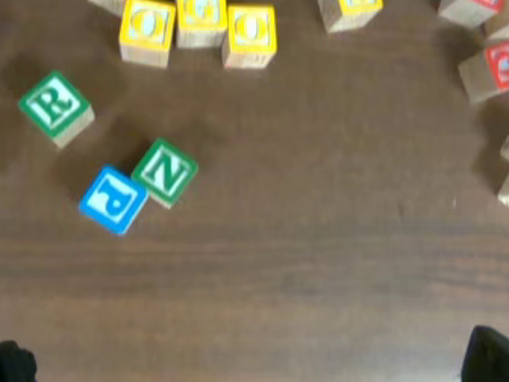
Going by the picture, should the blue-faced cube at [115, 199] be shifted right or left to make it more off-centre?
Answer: Left.
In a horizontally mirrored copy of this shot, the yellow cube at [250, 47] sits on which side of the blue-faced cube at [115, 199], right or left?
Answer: Left.
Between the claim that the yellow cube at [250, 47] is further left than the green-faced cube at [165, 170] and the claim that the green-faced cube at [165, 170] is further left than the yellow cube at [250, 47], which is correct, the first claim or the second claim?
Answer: The second claim.
